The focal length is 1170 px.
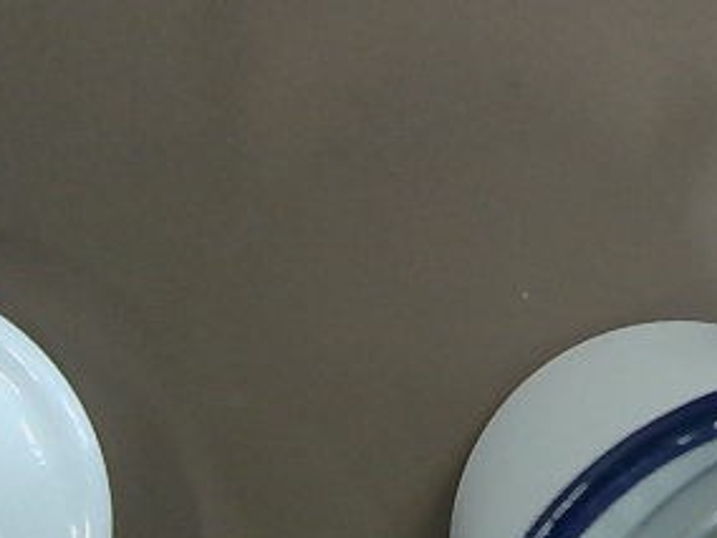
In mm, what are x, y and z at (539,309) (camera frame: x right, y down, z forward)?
(40, 9, 259)

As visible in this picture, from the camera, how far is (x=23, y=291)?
0.861 ft

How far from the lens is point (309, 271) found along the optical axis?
10.21 inches

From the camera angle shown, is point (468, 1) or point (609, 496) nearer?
point (609, 496)

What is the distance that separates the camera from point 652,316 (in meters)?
0.258

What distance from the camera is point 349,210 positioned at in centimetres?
25.8

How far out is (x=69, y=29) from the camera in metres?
0.255

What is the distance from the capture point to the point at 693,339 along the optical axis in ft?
0.796

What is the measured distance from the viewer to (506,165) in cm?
25.5

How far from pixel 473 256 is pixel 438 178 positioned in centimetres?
1.9

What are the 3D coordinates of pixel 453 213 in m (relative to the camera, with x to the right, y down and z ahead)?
(0.021, -0.012, 0.257)

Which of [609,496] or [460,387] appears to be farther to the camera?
[460,387]

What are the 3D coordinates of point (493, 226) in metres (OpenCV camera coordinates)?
(0.030, -0.009, 0.257)

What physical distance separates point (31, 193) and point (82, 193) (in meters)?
0.011

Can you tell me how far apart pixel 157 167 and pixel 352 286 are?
49mm

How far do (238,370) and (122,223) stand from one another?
4.1cm

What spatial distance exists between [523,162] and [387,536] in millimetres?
89

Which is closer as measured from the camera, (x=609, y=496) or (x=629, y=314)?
(x=609, y=496)

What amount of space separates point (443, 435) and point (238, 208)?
0.222 ft

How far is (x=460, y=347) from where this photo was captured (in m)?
0.260

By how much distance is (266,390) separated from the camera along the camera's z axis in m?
0.263
